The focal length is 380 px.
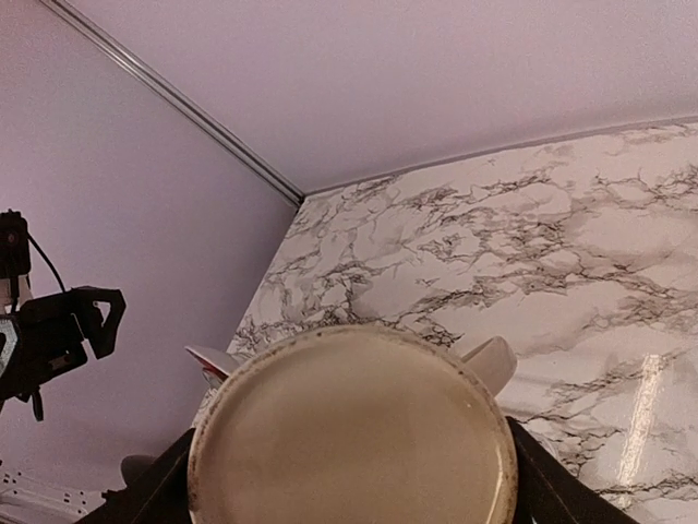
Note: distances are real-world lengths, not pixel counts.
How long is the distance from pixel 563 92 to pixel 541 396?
1.177 feet

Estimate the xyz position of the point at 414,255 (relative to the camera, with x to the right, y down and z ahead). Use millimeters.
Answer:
(102, -5, 507)

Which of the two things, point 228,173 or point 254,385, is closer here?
point 254,385

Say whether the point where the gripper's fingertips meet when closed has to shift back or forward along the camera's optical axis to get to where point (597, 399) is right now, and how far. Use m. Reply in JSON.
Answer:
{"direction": "forward", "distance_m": 0.154}

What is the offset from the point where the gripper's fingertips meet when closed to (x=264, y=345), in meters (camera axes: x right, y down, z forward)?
(-0.136, 0.101, 0.555)

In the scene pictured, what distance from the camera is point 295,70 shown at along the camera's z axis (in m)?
0.558

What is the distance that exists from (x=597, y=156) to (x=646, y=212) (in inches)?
4.22

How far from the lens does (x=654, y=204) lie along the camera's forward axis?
285 millimetres

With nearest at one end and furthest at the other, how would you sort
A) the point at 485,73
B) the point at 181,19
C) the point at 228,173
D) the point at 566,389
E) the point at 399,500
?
the point at 399,500 < the point at 566,389 < the point at 485,73 < the point at 181,19 < the point at 228,173

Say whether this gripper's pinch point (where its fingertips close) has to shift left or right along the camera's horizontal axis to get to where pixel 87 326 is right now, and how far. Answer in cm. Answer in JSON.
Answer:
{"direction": "left", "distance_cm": 21.9}

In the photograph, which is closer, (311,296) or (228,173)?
(311,296)

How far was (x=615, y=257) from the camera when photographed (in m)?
0.297

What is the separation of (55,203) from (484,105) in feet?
2.553

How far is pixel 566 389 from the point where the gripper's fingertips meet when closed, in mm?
272

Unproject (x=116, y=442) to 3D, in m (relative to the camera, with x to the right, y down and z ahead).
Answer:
(-0.483, 0.394, 0.645)

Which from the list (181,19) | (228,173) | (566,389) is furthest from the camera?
(228,173)

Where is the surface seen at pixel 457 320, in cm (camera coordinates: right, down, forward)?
(13.0, 6.7, 40.0)

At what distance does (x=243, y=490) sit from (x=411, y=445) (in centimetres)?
3.9

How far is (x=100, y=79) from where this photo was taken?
63.2 centimetres

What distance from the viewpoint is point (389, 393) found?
0.257ft

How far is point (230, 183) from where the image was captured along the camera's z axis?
0.841m

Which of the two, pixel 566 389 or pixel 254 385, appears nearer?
pixel 254 385

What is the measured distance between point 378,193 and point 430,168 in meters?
0.109

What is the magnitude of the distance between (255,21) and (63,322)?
0.485 m

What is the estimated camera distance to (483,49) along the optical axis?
38.9 cm

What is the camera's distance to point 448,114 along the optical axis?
0.511 m

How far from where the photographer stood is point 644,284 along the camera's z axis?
26.3cm
